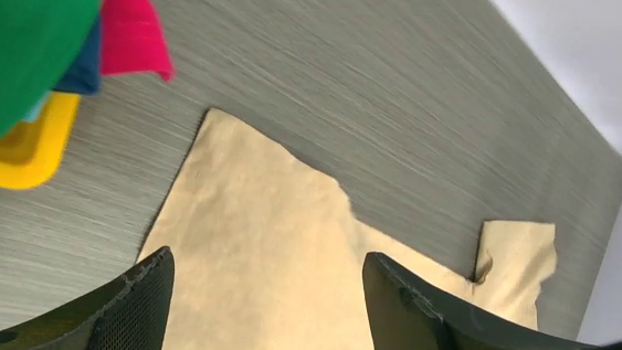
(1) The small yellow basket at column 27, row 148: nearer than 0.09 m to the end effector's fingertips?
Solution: No
